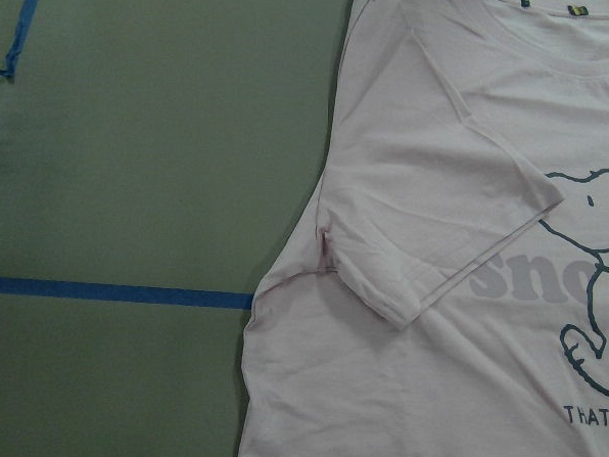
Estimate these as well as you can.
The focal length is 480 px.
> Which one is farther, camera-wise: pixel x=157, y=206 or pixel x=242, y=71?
pixel x=242, y=71
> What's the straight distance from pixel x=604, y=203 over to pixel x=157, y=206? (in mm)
324 millimeters
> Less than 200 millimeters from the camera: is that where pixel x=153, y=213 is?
no
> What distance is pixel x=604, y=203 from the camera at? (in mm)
354 millimeters
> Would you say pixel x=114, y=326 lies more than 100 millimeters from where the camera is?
yes
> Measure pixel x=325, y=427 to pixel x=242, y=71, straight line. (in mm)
259 millimeters
